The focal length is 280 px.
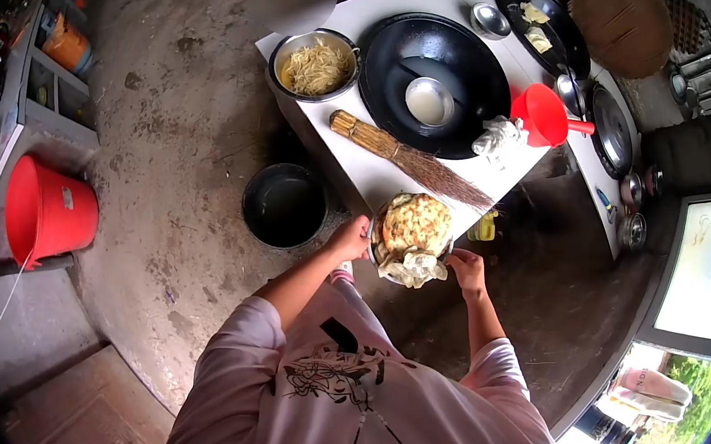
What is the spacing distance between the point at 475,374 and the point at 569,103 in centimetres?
83.6

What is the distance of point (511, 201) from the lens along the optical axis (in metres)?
1.372

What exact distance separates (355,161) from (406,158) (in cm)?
11.1

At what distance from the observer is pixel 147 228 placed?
3.779 feet

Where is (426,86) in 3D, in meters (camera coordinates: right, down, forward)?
(0.186, -0.352, 0.640)

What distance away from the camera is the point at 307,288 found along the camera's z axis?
15.32 inches

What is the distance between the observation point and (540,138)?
56.3 cm

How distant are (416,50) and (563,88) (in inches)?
19.99

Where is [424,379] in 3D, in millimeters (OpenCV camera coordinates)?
(78, 183, 273)

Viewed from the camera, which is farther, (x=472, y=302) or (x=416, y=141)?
(x=416, y=141)

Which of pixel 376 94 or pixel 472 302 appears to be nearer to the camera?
pixel 472 302

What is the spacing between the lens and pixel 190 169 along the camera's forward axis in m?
1.196

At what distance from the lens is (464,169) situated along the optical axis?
0.606 m

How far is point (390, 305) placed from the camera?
1323mm

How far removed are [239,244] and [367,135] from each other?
3.105ft

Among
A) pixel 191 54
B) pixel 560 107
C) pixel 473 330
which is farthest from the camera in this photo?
pixel 191 54

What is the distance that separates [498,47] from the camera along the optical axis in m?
0.626

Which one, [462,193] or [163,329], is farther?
[163,329]

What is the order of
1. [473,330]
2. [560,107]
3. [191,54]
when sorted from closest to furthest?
[473,330] < [560,107] < [191,54]

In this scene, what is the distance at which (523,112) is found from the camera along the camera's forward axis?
1.813 ft

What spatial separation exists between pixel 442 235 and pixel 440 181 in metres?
0.126

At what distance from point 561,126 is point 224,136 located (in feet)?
4.601

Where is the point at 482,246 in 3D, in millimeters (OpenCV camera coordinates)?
(721, 147, 1450)
